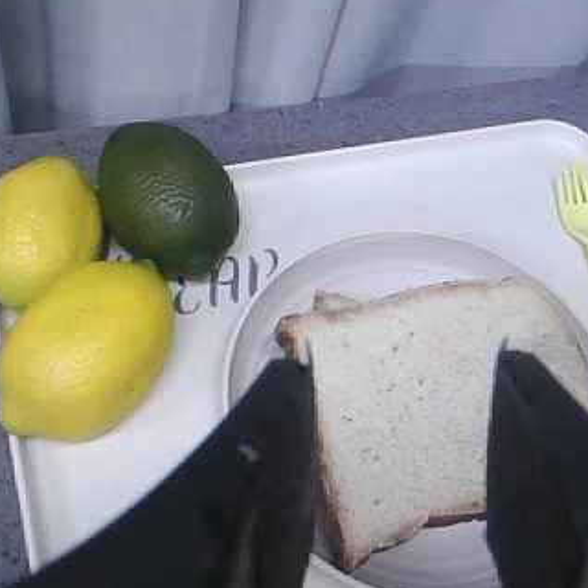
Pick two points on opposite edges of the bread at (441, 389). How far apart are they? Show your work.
Physical size ≈ 10.4 cm
Endpoints: (418, 289), (472, 517)
Size in the image = sqrt((472 - 418)^2 + (517 - 289)^2) = 234 px
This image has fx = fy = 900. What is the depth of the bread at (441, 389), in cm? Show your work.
Distance = focal length * physical size / size in the image = 900 * 10.4 / 234 = 40.0 cm
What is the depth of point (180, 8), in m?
0.486
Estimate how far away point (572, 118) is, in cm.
63.1
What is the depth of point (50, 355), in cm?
37.4
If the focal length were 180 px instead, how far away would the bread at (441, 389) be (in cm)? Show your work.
Distance = focal length * physical size / size in the image = 180 * 10.4 / 234 = 8.0 cm
